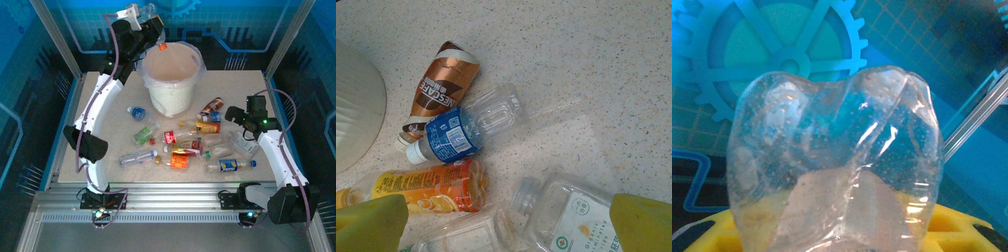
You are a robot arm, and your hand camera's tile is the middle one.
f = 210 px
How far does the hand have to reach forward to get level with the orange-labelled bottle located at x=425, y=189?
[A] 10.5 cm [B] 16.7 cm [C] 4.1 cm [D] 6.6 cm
[A]
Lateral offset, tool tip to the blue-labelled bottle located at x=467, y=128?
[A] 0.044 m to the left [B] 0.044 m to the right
[A]
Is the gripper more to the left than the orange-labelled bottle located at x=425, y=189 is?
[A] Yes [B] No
[B]
